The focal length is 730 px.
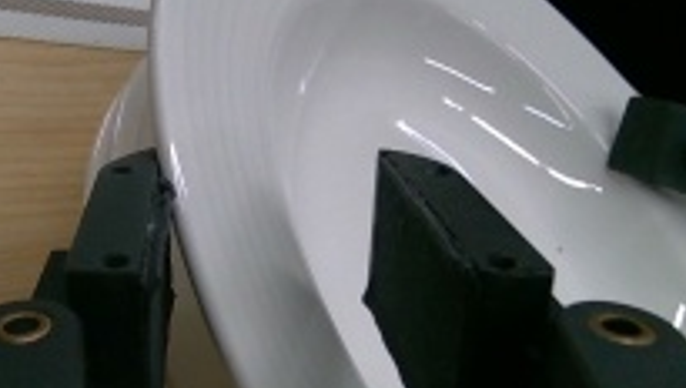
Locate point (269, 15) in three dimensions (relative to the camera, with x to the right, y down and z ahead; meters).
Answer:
(-0.014, -0.035, 0.140)

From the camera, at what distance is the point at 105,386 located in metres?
0.07

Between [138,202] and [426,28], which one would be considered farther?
[426,28]

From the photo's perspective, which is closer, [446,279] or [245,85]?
[446,279]

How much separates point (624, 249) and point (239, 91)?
16.8 cm

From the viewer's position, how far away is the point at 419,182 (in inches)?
3.60

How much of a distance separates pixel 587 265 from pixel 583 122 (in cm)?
4.5

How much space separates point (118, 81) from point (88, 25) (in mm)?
29

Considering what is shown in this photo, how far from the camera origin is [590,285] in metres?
0.24

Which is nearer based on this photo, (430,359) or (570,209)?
(430,359)

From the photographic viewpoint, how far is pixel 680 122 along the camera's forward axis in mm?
233

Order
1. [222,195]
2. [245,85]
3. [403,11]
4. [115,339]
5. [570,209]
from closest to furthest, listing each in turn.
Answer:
[115,339] → [222,195] → [245,85] → [403,11] → [570,209]

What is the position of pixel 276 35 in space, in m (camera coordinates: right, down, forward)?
(-0.013, -0.031, 0.140)

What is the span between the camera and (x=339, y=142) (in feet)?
0.65

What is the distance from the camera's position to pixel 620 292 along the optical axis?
239 millimetres

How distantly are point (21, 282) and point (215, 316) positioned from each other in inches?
3.71

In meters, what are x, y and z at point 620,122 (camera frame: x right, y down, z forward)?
(0.090, -0.024, 0.260)

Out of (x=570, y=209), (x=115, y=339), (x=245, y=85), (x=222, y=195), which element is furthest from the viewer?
(x=570, y=209)

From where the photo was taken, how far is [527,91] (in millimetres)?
239

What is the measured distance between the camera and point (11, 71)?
0.20 metres

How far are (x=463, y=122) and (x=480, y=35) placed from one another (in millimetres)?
26

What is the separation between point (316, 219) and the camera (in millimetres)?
183

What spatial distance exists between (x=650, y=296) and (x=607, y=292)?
14mm
